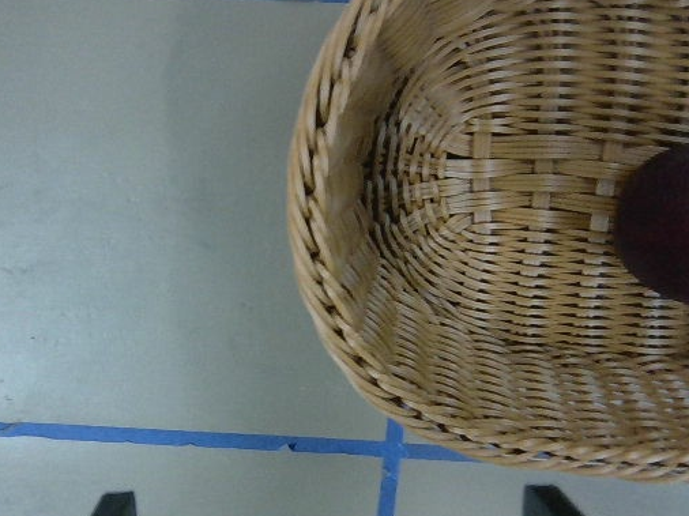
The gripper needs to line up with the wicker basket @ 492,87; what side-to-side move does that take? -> Maybe 8.6 cm to the right.
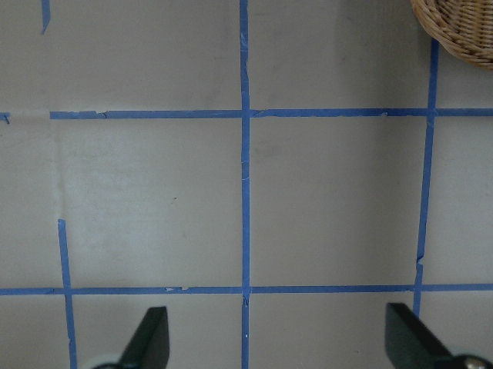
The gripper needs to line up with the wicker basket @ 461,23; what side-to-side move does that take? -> Maybe 24.5 cm to the right.
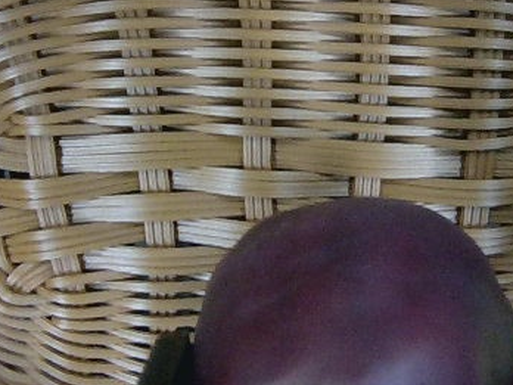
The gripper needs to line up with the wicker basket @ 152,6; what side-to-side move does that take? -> Maybe 5.4 cm to the left.
